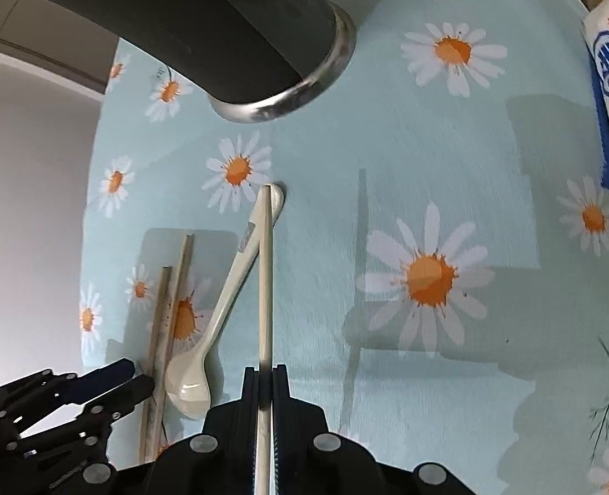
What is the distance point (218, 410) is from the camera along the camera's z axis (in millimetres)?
88

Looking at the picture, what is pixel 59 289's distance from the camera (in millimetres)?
1147

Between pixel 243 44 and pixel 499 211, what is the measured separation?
0.147 metres

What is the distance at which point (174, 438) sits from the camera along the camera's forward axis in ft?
0.646

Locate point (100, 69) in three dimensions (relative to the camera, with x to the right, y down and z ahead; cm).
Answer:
(-91.1, -88.2, 123.6)

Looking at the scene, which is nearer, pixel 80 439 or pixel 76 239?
pixel 80 439

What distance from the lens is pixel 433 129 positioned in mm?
160

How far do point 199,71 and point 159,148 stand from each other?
0.105 meters

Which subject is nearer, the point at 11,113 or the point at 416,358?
the point at 416,358

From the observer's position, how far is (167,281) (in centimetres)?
22.2

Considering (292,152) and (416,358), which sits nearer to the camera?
(416,358)

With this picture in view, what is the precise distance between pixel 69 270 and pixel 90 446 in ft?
4.567

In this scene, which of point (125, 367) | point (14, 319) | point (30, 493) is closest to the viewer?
point (30, 493)

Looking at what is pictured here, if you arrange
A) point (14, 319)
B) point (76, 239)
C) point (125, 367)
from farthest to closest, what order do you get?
point (76, 239)
point (14, 319)
point (125, 367)

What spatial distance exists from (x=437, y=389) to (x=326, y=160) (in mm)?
129

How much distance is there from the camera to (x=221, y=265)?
20.3 centimetres

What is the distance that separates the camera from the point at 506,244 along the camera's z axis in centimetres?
13.5

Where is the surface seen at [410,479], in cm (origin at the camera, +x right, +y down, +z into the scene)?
(2.7, 5.3, 6.4)

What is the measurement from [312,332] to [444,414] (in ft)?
0.256

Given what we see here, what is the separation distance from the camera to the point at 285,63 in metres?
0.173

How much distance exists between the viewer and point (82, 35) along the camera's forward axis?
39.51 inches

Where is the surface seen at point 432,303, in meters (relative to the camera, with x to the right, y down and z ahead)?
(0.059, 0.024, 0.146)

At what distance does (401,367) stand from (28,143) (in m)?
1.609
